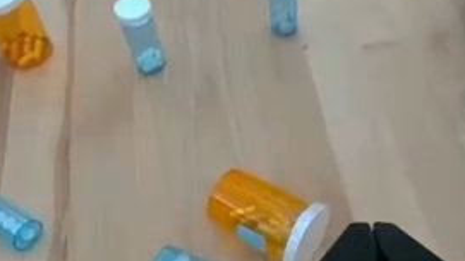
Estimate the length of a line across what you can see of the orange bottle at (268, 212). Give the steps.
Actual span: about 3.8 cm
Edge pixels: (250, 244), (282, 190)
Span in the image = sqrt((282 - 250)^2 + (244 - 190)^2) = 63 px
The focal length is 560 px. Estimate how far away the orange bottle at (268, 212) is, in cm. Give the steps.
Distance from the camera = focal length * actual span / span in the image = 560 * 3.8 / 63 = 33.8 cm
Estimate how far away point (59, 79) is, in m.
0.440
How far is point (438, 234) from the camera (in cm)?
36.8
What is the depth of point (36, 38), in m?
0.439
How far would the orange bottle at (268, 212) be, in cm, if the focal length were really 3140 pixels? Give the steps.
Distance from the camera = focal length * actual span / span in the image = 3140 * 3.8 / 63 = 189.4 cm
